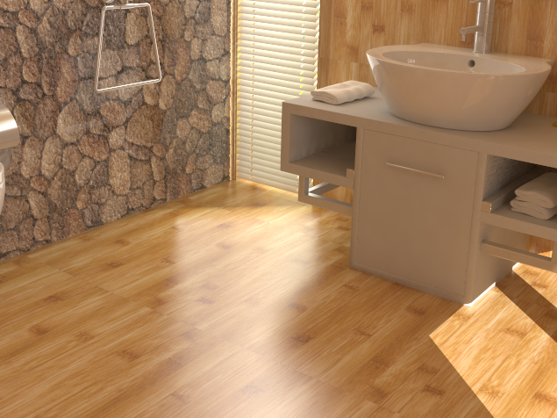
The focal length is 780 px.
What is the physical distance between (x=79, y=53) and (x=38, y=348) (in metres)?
1.12

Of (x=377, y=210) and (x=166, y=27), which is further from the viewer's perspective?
(x=166, y=27)

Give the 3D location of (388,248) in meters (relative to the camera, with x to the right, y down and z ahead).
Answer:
(0.39, 0.14, 2.73)

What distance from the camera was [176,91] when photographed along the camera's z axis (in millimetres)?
3310

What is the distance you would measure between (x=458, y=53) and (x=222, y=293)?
3.93 feet

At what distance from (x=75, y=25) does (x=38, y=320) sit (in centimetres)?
107

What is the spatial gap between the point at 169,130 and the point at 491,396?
182 cm

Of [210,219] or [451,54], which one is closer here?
[451,54]

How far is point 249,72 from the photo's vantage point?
3.54m

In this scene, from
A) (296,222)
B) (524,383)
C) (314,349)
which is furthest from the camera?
(296,222)

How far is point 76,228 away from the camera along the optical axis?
3.06 meters

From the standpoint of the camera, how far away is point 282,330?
2.42 m

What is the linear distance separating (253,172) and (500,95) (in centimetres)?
154

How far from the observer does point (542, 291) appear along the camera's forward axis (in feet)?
8.86

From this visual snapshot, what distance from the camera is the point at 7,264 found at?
111 inches

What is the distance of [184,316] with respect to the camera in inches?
98.2

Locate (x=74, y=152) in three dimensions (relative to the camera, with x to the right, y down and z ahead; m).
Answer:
(-0.76, -0.21, 2.96)

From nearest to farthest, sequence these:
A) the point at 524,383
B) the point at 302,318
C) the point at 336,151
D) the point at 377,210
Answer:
the point at 524,383 → the point at 302,318 → the point at 377,210 → the point at 336,151

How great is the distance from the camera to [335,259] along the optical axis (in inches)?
115

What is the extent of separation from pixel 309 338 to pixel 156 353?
1.48 feet

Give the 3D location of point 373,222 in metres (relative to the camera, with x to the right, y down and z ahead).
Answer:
(0.33, 0.05, 2.74)

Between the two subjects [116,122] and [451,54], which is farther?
[116,122]

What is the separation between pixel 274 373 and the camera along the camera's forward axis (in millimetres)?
2197
